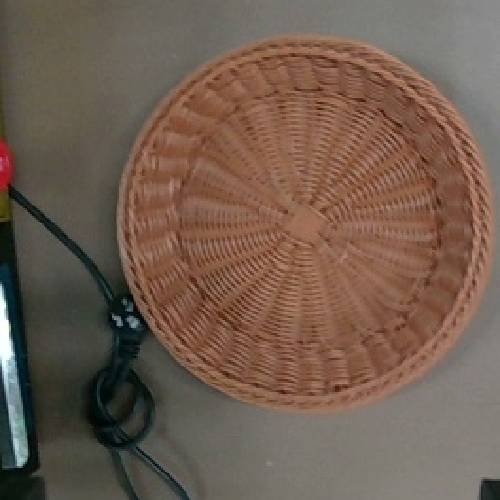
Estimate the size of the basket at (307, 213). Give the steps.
Actual size ≈ 29.0 cm
Edges: (118, 223), (493, 223)
Size in the image = 493 − 118 = 375 px
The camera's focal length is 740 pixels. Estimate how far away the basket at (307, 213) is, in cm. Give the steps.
Distance = focal length × actual size ÷ size in the image = 740 × 29.0 ÷ 375 = 57.2 cm
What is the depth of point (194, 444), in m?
0.664
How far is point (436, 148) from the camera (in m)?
0.569
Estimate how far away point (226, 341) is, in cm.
61.4
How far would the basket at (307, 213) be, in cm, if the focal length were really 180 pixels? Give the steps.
Distance = focal length × actual size ÷ size in the image = 180 × 29.0 ÷ 375 = 13.9 cm
